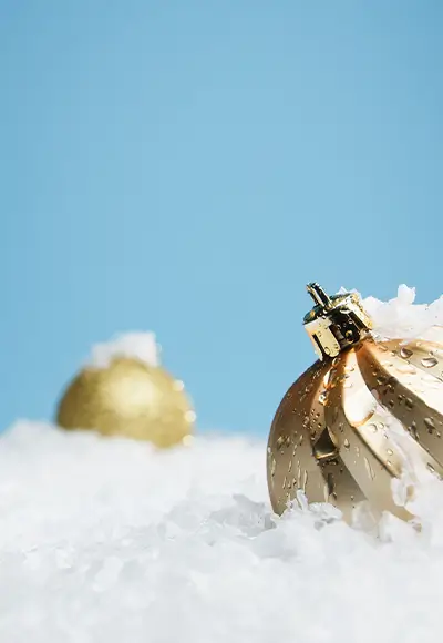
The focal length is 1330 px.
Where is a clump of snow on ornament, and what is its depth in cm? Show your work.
Location: (127, 349)
Edge pixels: (91, 355), (160, 346)
Span in the image = sqrt((160 - 91)^2 + (355 - 346)^2) = 70 px
Physical span: about 3.1 cm
Distance from the camera = focal length * physical span / span in the image = 1330 * 3.1 / 70 = 58.9 cm
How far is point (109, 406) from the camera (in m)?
0.58
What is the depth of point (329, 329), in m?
0.34
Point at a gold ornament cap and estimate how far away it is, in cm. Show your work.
Location: (336, 322)
Edge pixels: (313, 282), (344, 347)
Span in the image = sqrt((344 - 313)^2 + (347 - 282)^2) = 72 px
Physical span: about 1.9 cm
Distance from the camera = focal length * physical span / span in the image = 1330 * 1.9 / 72 = 35.1 cm
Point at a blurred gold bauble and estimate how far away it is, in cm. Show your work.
Location: (129, 402)
Edge pixels: (63, 395), (194, 414)
Span in the image = sqrt((194 - 63)^2 + (414 - 395)^2) = 132 px
Physical span: about 5.8 cm
Distance from the camera = focal length * physical span / span in the image = 1330 * 5.8 / 132 = 58.4 cm
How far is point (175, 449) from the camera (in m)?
0.58
